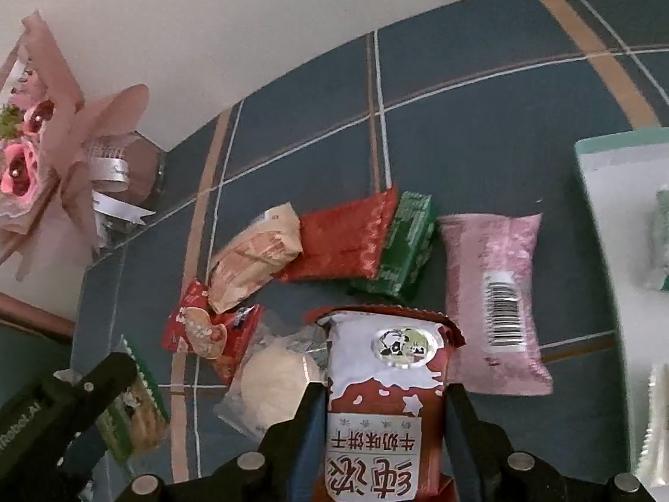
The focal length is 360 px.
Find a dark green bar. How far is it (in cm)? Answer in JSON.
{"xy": [401, 253], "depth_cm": 21.8}
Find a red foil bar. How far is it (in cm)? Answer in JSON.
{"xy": [345, 244], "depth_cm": 22.8}
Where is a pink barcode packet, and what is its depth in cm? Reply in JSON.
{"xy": [493, 303], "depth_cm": 17.4}
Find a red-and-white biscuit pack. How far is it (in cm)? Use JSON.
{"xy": [384, 406], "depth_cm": 11.1}
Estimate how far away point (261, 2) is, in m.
0.30
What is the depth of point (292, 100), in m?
0.37
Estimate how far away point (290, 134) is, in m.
0.35
